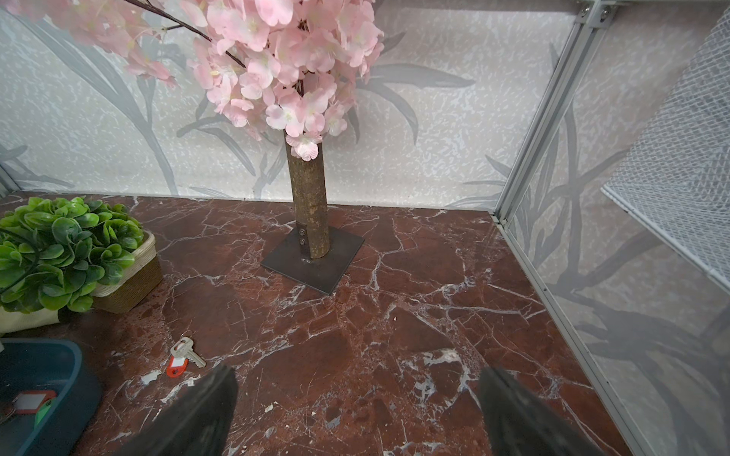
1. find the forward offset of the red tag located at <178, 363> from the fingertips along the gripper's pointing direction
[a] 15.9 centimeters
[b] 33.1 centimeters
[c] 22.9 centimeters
[a] 15.9 centimeters
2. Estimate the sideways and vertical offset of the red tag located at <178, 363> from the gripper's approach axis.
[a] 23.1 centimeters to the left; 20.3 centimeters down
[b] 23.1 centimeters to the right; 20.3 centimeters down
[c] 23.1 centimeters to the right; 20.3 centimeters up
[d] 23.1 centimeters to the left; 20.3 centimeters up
[a] 23.1 centimeters to the left; 20.3 centimeters down
